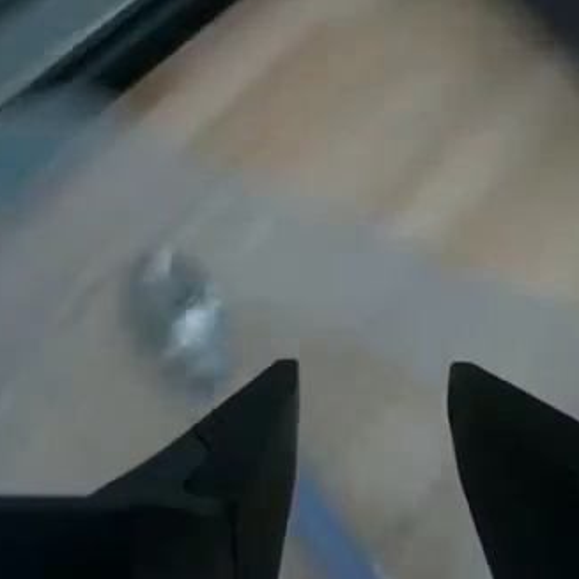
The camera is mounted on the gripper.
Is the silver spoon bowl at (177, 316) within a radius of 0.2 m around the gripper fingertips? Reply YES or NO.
YES
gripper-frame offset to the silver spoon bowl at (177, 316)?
0.068 m to the left, 0.026 m down, 0.104 m forward
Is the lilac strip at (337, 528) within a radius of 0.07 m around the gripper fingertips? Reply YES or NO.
NO
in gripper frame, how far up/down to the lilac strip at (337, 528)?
0.088 m down
